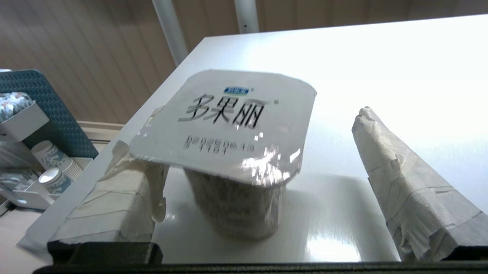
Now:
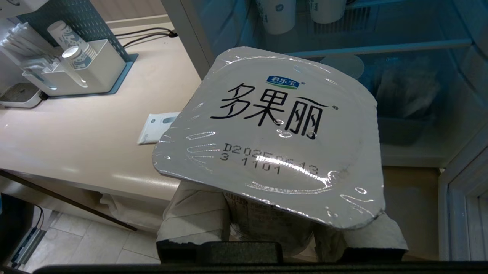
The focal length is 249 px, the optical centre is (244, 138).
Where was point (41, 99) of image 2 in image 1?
[7, 209]
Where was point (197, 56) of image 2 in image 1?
out of view
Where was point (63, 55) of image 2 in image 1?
[40, 178]
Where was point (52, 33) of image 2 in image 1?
[36, 154]
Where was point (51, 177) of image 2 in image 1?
out of view
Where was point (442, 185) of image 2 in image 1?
out of view
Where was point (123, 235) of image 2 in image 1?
out of view
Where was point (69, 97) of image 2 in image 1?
[39, 212]
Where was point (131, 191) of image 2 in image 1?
out of view
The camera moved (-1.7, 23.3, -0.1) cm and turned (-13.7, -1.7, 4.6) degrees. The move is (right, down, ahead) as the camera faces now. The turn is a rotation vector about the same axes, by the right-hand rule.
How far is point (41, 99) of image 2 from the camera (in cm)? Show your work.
In image 1: (7, 209)
Lens distortion: small
Corrected for the turn = (7, 209) rotated by (13.7, 1.7, -4.6) degrees = (34, 164)
Shift in y = 164 - 99 = 65 px
Pixels from centre = 164 - 138 = 26 px
Depth = (focal length · move down - pixels from centre · move ahead) / shift = (249 · 23.3 - 26 · (-0.1)) / 65 = (5801.7 - (-2.6)) / 65 = 5804.3 / 65 = 89.3 cm
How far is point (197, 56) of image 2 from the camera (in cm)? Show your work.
In image 1: out of view, so can't triangulate
Depth ≈ 30.6 cm
